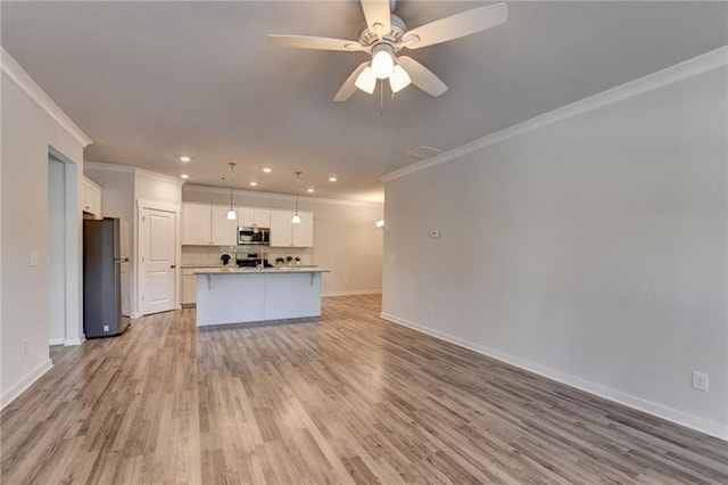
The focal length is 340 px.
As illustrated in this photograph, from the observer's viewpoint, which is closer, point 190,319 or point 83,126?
point 83,126

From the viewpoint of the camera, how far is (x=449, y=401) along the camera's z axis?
2.84 metres

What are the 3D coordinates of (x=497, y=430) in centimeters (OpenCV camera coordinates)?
(93, 131, 239)

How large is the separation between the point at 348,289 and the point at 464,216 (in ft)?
17.7

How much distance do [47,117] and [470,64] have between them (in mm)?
3894

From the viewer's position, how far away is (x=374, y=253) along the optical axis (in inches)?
384

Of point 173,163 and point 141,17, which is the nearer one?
point 141,17

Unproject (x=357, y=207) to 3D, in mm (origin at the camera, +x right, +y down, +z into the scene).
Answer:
(-174, -967, 9562)

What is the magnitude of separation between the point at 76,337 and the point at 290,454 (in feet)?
12.2

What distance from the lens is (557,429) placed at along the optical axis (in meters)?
2.42

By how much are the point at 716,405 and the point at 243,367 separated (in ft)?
12.7

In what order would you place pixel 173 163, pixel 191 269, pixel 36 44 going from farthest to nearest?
pixel 191 269 > pixel 173 163 > pixel 36 44

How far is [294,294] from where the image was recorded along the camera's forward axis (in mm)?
6055

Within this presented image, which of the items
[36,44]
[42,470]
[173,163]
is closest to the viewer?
[42,470]

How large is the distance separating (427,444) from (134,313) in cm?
563

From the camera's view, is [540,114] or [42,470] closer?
[42,470]

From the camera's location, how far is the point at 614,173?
295 centimetres

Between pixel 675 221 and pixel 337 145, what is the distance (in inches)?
137

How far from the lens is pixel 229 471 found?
1.91 m

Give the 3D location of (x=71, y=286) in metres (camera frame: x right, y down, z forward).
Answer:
(-3.50, 0.52, 4.11)

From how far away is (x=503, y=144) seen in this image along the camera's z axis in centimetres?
397

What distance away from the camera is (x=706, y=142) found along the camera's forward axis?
8.02 ft

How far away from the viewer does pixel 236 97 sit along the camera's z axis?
10.1 feet
